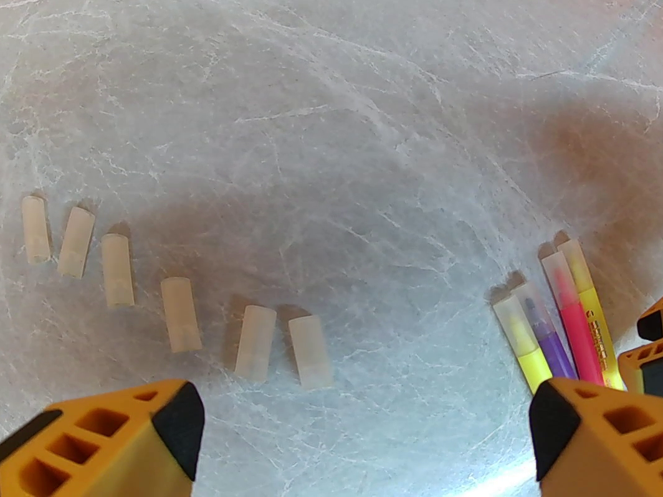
fingertip distance (the purple pen at (x=531, y=301)) (mm): 170
range to the yellow pen at (x=511, y=316) from gripper tips (mm): 159
